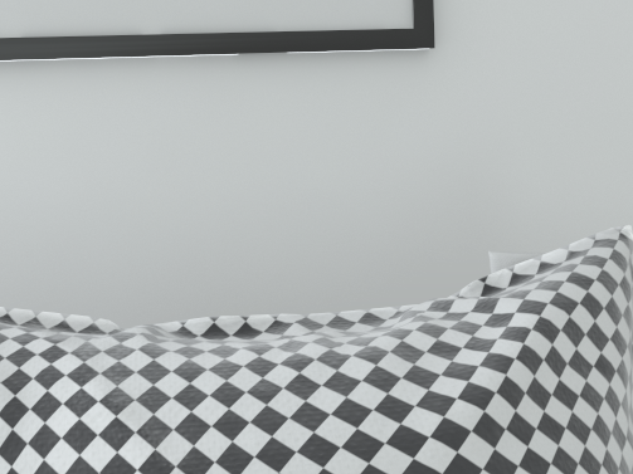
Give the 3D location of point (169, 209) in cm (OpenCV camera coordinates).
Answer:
(-14, -3, 105)

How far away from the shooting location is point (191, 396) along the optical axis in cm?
64

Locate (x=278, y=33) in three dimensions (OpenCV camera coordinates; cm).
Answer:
(-4, -19, 104)

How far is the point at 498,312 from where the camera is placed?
2.32 ft

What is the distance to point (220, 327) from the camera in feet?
2.47

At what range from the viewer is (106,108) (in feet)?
3.37

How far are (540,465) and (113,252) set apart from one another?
532 millimetres

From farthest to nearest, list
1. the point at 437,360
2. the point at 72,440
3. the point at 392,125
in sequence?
1. the point at 392,125
2. the point at 437,360
3. the point at 72,440

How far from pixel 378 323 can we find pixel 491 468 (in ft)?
0.52

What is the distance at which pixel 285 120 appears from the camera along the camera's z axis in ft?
3.50

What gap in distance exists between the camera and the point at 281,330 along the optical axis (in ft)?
2.45

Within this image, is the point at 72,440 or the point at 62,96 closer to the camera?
the point at 72,440

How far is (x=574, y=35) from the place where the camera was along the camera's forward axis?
1.13 metres

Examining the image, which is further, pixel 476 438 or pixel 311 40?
pixel 311 40

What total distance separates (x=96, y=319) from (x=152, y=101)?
0.34m

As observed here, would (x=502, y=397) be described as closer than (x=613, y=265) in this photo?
Yes

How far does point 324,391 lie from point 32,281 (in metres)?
0.47

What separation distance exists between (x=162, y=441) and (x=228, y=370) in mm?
65

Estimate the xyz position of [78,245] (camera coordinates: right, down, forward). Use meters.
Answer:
(-0.22, 0.01, 1.04)

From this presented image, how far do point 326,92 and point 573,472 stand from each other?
531mm

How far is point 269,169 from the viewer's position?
1071mm

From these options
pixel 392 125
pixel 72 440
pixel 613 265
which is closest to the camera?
pixel 72 440

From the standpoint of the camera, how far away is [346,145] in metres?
1.09
